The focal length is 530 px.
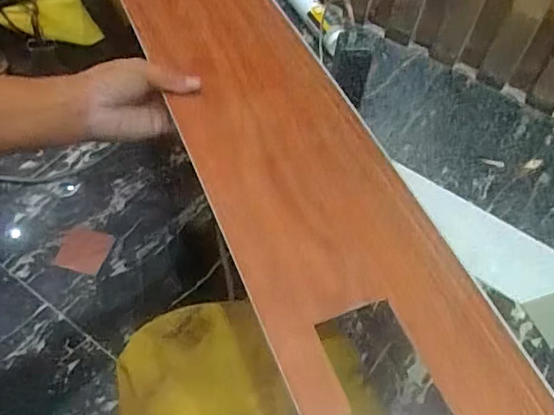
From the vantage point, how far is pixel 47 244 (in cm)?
74.6

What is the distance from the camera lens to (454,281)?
1.457 feet

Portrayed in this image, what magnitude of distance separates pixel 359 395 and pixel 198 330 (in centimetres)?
19.7

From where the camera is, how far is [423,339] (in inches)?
16.04

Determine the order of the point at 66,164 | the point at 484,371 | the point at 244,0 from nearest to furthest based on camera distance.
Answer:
1. the point at 484,371
2. the point at 244,0
3. the point at 66,164

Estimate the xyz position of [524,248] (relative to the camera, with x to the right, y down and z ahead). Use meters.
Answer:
(0.360, 0.059, 0.785)

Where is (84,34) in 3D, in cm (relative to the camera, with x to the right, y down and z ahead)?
(-30.0, -27.0, 82.4)

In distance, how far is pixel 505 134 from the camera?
0.905 metres

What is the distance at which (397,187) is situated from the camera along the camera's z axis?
1.611ft

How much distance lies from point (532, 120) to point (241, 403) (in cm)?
70.3

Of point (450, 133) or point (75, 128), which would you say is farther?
point (450, 133)

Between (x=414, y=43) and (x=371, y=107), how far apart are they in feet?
0.606

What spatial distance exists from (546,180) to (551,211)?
0.187 ft

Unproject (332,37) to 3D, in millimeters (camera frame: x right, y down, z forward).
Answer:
(101, -308, 966)

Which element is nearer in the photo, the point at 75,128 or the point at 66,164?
the point at 75,128

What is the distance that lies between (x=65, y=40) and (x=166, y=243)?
36.7cm

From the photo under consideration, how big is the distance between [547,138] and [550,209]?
0.145 metres

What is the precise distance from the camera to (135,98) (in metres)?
0.521

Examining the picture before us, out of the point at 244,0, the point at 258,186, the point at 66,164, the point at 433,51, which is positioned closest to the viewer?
the point at 258,186

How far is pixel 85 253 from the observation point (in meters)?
0.737

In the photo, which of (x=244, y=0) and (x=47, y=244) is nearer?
(x=244, y=0)

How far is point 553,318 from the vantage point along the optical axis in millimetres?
727

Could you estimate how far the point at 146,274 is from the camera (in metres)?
0.738
